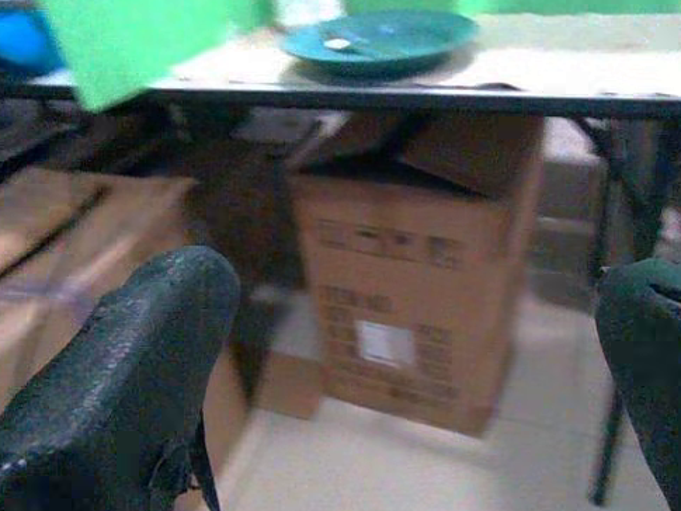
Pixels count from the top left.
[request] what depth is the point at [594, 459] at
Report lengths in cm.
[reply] 92.1 cm
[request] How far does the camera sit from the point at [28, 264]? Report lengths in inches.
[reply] 29.0 in
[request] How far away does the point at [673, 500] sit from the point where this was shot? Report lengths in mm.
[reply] 80 mm
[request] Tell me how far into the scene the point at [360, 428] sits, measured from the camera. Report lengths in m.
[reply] 1.021 m
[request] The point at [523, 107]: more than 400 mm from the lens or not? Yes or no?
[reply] yes
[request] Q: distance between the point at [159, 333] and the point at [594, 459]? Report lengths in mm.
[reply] 1004 mm
